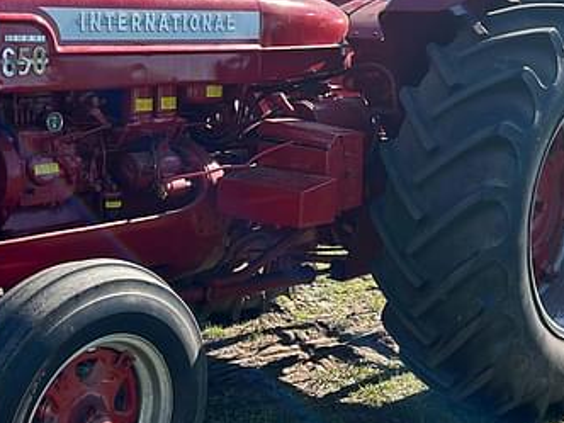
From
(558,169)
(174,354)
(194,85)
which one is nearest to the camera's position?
(174,354)

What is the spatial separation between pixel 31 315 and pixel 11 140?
71 cm

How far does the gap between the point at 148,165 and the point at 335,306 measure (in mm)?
2127

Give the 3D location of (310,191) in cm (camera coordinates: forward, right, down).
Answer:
(371, 10, -8)

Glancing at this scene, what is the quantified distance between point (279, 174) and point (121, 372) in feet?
3.70

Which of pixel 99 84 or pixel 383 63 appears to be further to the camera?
pixel 383 63

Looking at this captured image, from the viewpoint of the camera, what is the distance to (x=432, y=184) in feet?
11.7

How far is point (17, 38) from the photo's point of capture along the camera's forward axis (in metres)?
3.01

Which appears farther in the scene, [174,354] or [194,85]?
[194,85]

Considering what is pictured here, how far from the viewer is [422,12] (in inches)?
150

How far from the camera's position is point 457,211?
349 centimetres

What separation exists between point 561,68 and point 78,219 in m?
1.81

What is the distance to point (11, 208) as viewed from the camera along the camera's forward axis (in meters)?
3.16

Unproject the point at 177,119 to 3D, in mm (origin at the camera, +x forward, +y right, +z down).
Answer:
(3643, -382, -336)

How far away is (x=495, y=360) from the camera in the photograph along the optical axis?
364 centimetres

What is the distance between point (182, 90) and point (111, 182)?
45 centimetres

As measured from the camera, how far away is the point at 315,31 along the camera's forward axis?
4142 millimetres

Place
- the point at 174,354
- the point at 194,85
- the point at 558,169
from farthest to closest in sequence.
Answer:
the point at 558,169
the point at 194,85
the point at 174,354

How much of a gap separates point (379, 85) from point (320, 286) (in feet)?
5.75

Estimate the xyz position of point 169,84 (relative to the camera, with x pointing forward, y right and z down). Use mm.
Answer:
(3549, -403, -455)

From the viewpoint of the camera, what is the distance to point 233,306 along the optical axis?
4793 mm

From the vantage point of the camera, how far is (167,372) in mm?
3026

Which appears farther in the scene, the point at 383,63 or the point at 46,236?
the point at 383,63
